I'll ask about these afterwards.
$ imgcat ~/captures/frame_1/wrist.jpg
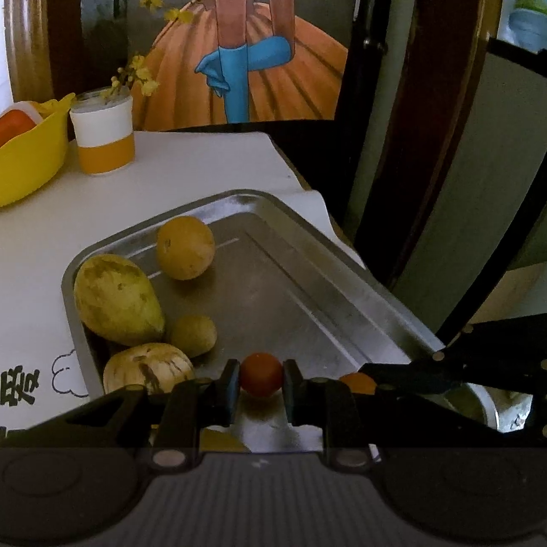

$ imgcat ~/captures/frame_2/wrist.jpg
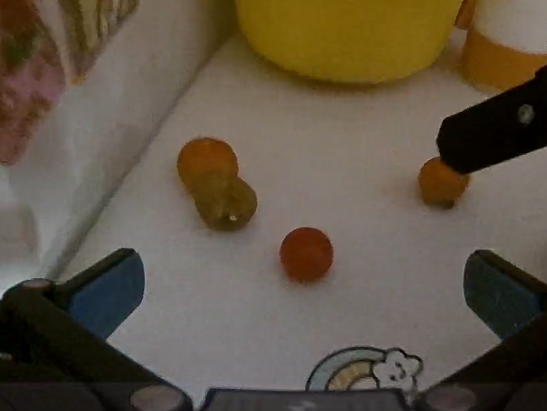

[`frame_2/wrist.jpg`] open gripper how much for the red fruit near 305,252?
Looks like 2.4 cm.
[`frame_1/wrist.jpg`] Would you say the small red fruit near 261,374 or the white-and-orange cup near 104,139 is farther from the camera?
That would be the white-and-orange cup.
